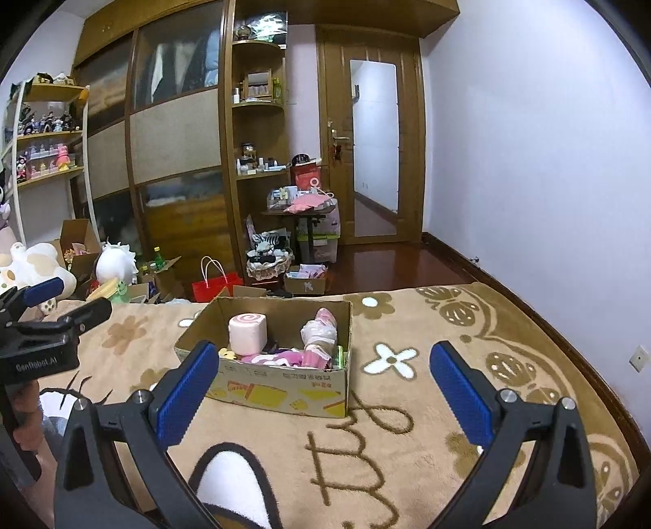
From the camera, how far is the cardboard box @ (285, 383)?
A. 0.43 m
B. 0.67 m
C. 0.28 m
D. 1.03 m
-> C
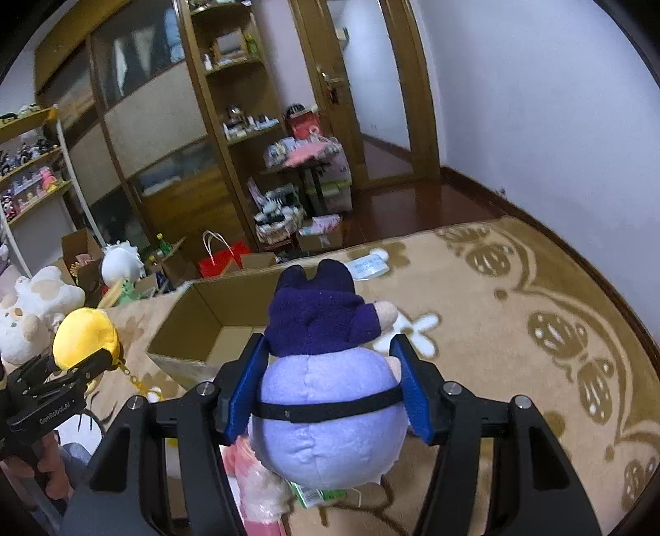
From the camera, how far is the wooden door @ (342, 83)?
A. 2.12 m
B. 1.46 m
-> B
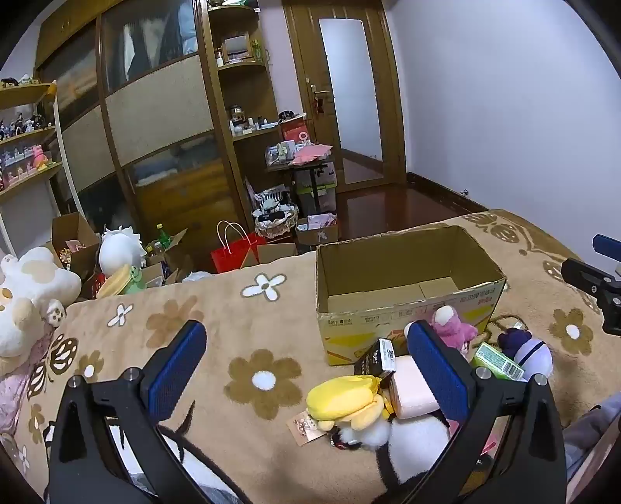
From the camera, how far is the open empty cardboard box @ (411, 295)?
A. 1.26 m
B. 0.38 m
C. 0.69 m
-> B
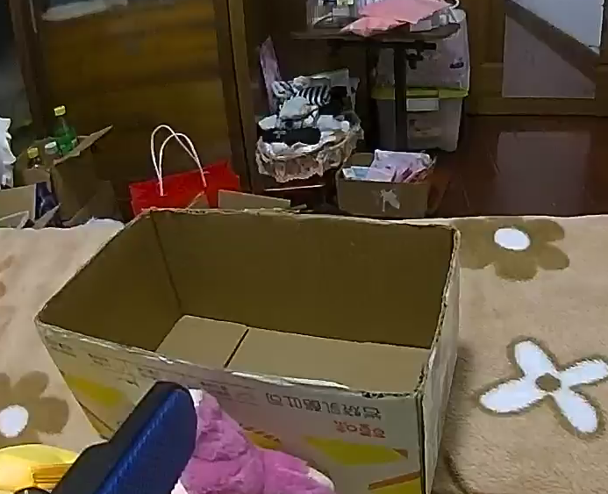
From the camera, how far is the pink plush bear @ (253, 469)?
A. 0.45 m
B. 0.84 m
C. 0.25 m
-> C
